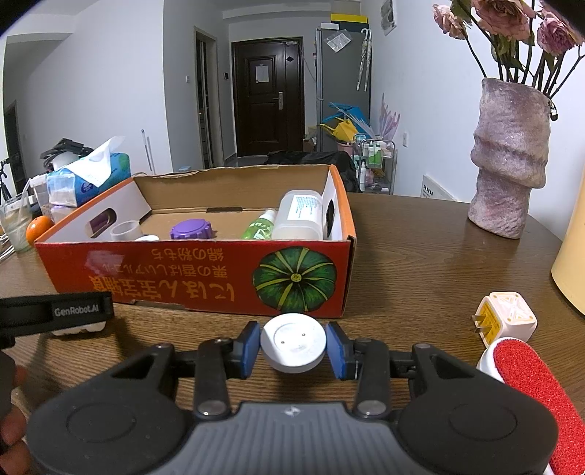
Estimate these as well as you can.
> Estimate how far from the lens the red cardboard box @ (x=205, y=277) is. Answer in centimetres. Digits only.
19.8
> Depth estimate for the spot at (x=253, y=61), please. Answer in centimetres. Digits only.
351.8
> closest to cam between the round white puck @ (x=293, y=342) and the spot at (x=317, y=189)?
round white puck @ (x=293, y=342)
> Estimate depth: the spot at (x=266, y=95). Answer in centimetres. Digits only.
386.4
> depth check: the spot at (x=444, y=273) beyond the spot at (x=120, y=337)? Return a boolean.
true
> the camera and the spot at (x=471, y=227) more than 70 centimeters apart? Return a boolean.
false
